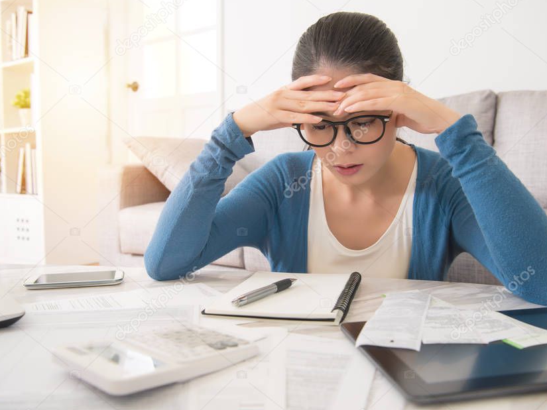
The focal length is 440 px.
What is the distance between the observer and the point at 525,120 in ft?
5.55

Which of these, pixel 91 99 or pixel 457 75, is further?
pixel 91 99

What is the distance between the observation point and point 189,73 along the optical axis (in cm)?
322

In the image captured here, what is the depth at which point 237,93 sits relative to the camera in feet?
9.59

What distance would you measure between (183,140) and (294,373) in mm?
1865

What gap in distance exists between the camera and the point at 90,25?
3248 millimetres

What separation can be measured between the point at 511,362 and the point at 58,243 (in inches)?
120

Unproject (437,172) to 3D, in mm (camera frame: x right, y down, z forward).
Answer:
(366, -73, 975)

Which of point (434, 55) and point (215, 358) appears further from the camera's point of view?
point (434, 55)

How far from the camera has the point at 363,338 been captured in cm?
47

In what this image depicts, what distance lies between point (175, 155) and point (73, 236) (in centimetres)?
147

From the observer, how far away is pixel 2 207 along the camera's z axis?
10.3ft

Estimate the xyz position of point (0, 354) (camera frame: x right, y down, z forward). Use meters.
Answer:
(-0.28, 0.15, 0.47)

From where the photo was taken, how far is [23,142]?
311 cm

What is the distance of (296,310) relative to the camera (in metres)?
0.58

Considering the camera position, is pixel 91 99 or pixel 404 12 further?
pixel 91 99

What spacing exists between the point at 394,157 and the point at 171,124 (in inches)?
100

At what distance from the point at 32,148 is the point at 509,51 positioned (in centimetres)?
300

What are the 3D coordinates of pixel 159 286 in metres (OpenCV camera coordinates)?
(-0.20, 0.14, 0.77)

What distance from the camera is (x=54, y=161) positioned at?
3022 mm

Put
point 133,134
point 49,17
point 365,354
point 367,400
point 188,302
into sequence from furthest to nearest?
point 133,134, point 49,17, point 188,302, point 365,354, point 367,400

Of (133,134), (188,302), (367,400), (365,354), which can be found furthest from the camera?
(133,134)

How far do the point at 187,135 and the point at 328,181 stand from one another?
2.29 meters
